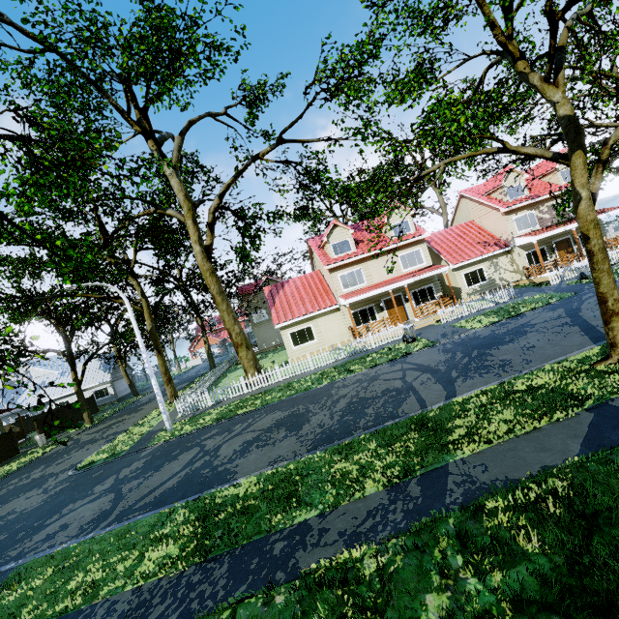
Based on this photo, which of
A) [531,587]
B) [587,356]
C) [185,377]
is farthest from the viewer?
[185,377]

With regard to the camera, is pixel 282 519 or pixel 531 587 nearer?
pixel 531 587

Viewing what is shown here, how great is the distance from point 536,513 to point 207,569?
5548 millimetres

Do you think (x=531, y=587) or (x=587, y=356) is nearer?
(x=531, y=587)

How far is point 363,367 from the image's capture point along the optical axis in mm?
16438

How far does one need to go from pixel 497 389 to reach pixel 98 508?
13.1 m

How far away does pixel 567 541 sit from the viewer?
3.95 meters

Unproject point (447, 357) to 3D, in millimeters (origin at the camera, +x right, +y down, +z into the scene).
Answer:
(6085, 2114, 13664)

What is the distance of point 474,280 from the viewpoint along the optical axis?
25.7 metres

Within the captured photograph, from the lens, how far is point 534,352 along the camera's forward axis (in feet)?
35.9

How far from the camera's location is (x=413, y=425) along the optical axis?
8445 mm

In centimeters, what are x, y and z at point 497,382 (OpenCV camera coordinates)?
(576, 223, 947)

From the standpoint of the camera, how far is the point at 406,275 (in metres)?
23.4

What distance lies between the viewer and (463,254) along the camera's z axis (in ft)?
83.6

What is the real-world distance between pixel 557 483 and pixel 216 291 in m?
19.2

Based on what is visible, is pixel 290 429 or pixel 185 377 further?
pixel 185 377

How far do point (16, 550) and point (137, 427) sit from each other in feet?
39.5

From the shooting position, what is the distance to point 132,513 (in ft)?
29.6

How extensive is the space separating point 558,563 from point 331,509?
364 cm

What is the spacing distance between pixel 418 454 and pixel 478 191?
28.0m

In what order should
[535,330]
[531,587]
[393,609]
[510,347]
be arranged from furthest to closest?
[535,330], [510,347], [393,609], [531,587]

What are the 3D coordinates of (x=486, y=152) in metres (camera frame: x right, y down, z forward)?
(5.64, -4.99, 9.84)

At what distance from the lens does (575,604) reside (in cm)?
324
